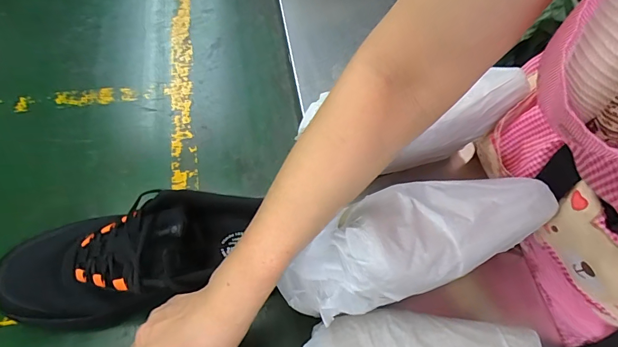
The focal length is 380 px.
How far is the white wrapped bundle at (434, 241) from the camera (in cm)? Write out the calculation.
Edge pixels: (280, 293), (543, 183)
True span ≈ 26.5 cm
Apparent span = sqrt((543 - 280)^2 + (293 - 183)^2) = 285 px
Distance from the camera = focal length * true span / apparent span = 380 * 26.5 / 285 = 35.3 cm
